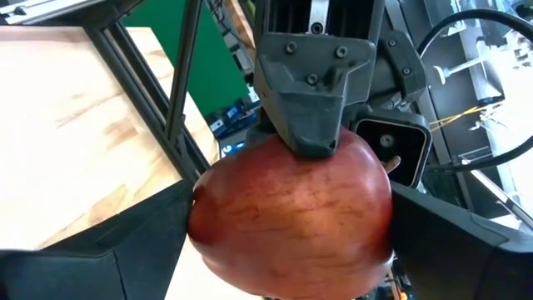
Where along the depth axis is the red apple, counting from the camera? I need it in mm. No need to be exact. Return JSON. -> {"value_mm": 83}
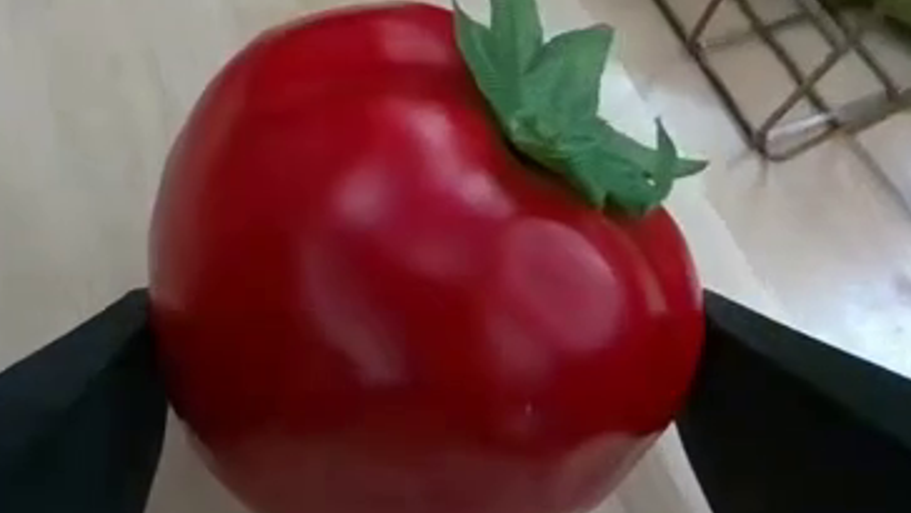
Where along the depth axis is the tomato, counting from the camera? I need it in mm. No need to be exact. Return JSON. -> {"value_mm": 76}
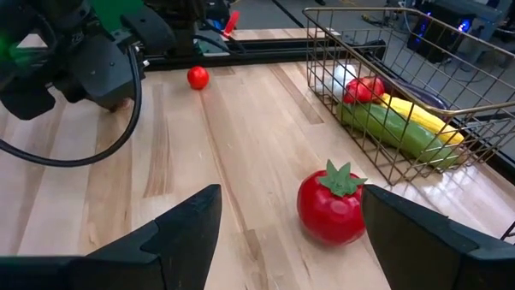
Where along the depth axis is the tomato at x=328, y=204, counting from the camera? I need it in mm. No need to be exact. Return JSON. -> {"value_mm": 230}
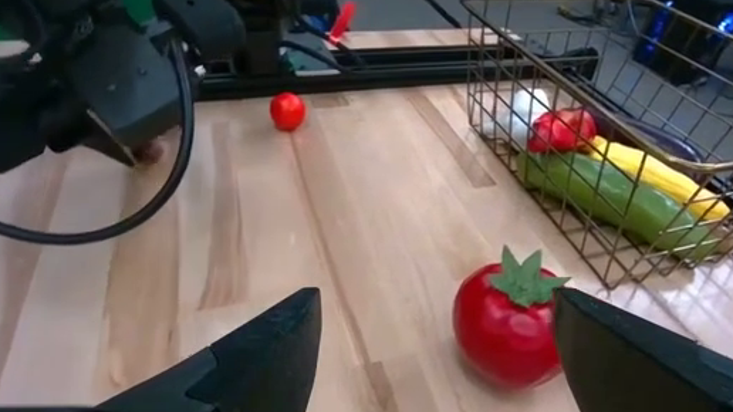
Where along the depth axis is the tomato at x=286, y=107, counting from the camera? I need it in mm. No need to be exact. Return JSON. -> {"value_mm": 434}
